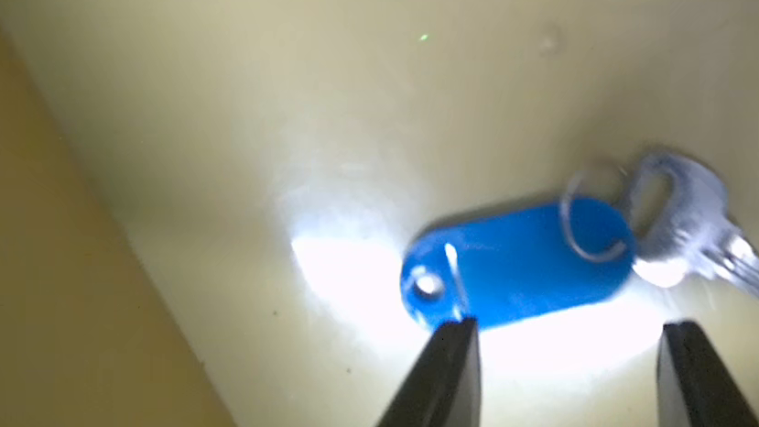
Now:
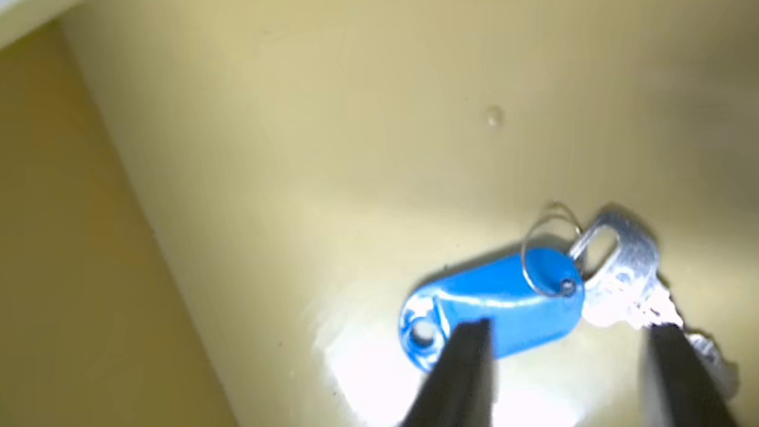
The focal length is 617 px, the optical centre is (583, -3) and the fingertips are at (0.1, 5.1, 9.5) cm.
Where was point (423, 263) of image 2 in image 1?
[438, 204]
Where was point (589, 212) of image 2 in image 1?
[640, 153]
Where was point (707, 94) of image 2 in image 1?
out of view
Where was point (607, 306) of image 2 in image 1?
[665, 257]
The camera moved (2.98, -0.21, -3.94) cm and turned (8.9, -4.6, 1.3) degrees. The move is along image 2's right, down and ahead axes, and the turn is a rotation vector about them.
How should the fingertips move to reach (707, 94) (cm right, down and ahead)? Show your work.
Match in image 1: out of view, so can't triangulate
Depth ≈ 15.7 cm
Right of the camera ≈ 3.2 cm
Down from the camera ≈ 2.3 cm
Offset = (right, down, depth) - fingertips = (3.2, 2.3, 15.7) - (0.1, 5.1, 9.5) = (3.1, -2.8, 6.2) cm
Between the fingers? no
